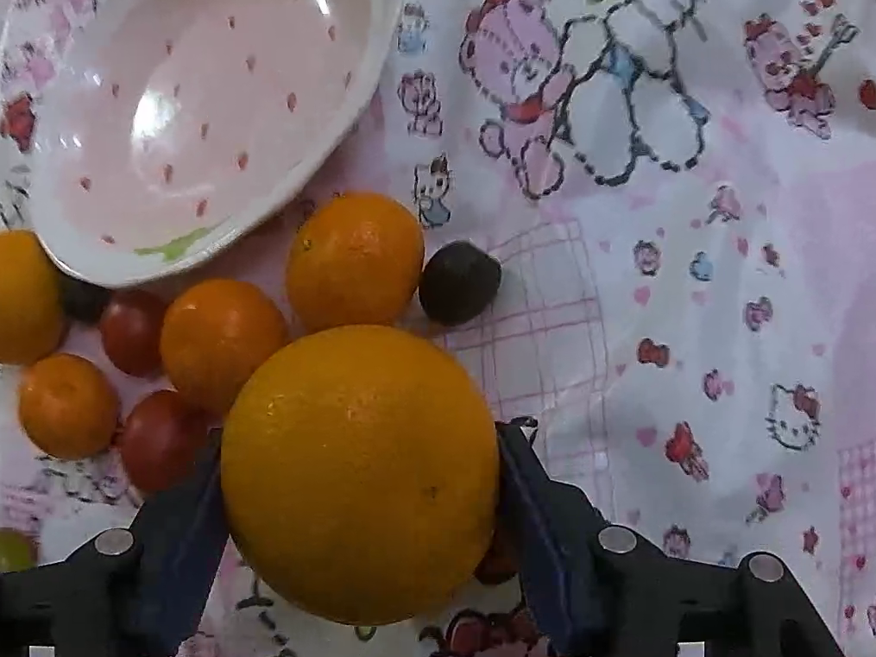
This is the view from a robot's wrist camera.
Suppose the length of the big orange at pixel (9, 287) minus the length of the dark little fruit at pixel (461, 280) came out above zero. Must something have gone wrong?
[a] no [b] yes
Answer:
[a] no
Claim one: the big orange at pixel (9, 287) is longer than the dark little fruit at pixel (461, 280). Claim two: the big orange at pixel (9, 287) is shorter than the dark little fruit at pixel (461, 280). Which one can be rejected, claim two or claim one?
[a] claim two [b] claim one
Answer:
[a] claim two
If a tape measure were stretched from the big orange at pixel (9, 287) to the dark little fruit at pixel (461, 280), which way would it unroll in the image, right or left?
[a] right [b] left
Answer:
[a] right
Suppose the big orange at pixel (9, 287) and the dark little fruit at pixel (461, 280) trade spots. Would the big orange at pixel (9, 287) then be the one farther right in the image?
[a] no [b] yes
Answer:
[b] yes
